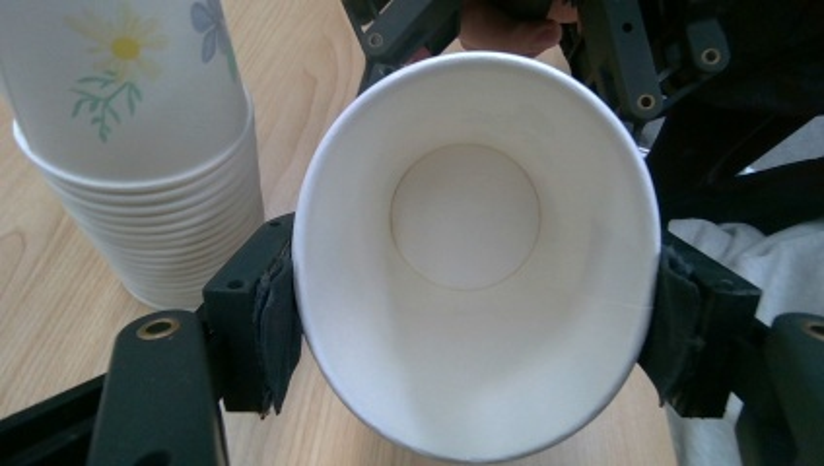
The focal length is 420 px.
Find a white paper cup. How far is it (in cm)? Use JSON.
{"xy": [477, 222], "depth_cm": 13.1}
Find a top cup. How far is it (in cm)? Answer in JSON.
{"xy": [121, 78], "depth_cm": 10.7}
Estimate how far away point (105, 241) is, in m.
0.157
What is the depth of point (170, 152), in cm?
12.8
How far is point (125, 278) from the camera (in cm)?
18.6
